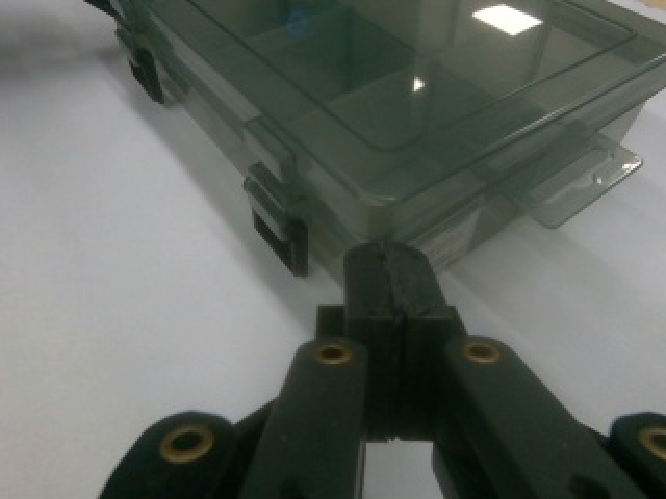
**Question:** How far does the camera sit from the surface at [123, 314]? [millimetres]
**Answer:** ~144 millimeters

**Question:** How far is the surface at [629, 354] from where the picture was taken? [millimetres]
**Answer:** ~131 millimeters

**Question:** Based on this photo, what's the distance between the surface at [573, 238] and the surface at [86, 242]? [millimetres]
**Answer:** ~173 millimeters

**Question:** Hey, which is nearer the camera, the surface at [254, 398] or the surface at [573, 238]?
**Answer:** the surface at [254, 398]

